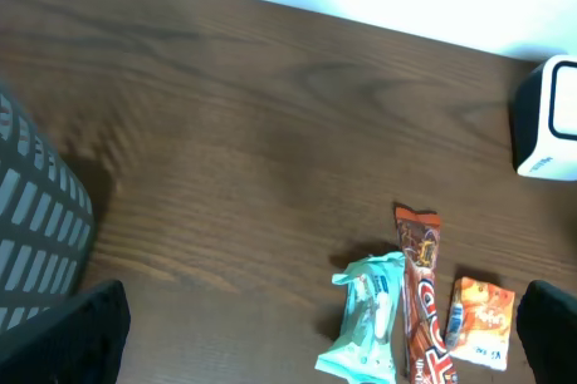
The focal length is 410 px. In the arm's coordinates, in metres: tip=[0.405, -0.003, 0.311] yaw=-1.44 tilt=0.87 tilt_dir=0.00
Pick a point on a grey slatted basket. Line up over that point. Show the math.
Grey slatted basket: at (5, 207)
Spot straight below the gripper: (268, 324)
Offset right in the picture: about -0.157 m
Offset up in the picture: about 0.056 m
Picture right, in the arm's axes = (cos(yaw), sin(yaw)) = (cos(-1.44), sin(-1.44)) = (0.130, -0.991)
Picture up, in the arm's axes = (-sin(yaw), cos(yaw)) = (0.991, 0.130)
Move = offset right * picture right + offset up * picture up = -0.157 * (0.130, -0.991) + 0.056 * (0.991, 0.130) = (0.035, 0.163) m
New position = tip + move = (0.405, -0.003) + (0.035, 0.163) = (0.440, 0.160) m
Distance to move = sqrt(0.035^2 + 0.163^2) = 0.167 m
Already lined up (within 0.02 m)? 0.167 >= 0.02, so no
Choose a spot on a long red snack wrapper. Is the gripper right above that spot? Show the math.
Long red snack wrapper: at (417, 231)
Spot straight below the gripper: (268, 324)
Offset right in the picture: about 0.151 m
Offset up in the picture: about 0.093 m
Picture right, in the arm's axes = (cos(yaw), sin(yaw)) = (cos(-1.44), sin(-1.44)) = (0.130, -0.991)
Picture up, in the arm's axes = (-sin(yaw), cos(yaw)) = (0.991, 0.130)
Move = offset right * picture right + offset up * picture up = 0.151 * (0.130, -0.991) + 0.093 * (0.991, 0.130) = (0.112, -0.138) m
New position = tip + move = (0.405, -0.003) + (0.112, -0.138) = (0.517, -0.141) m
Distance to move = sqrt(0.112^2 + (-0.138)^2) = 0.178 m
Lined up (within 0.02 m)? 0.178 >= 0.02, so no
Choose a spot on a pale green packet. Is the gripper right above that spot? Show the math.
Pale green packet: at (357, 359)
Spot straight below the gripper: (268, 324)
Offset right in the picture: about 0.076 m
Offset up in the picture: about -0.028 m
Picture right, in the arm's axes = (cos(yaw), sin(yaw)) = (cos(-1.44), sin(-1.44)) = (0.130, -0.991)
Picture up, in the arm's axes = (-sin(yaw), cos(yaw)) = (0.991, 0.130)
Move = offset right * picture right + offset up * picture up = 0.076 * (0.130, -0.991) + (-0.028) * (0.991, 0.130) = (-0.018, -0.079) m
New position = tip + move = (0.405, -0.003) + (-0.018, -0.079) = (0.387, -0.082) m
Distance to move = sqrt((-0.018)^2 + (-0.079)^2) = 0.081 m
Lined up (within 0.02 m)? 0.081 >= 0.02, so no
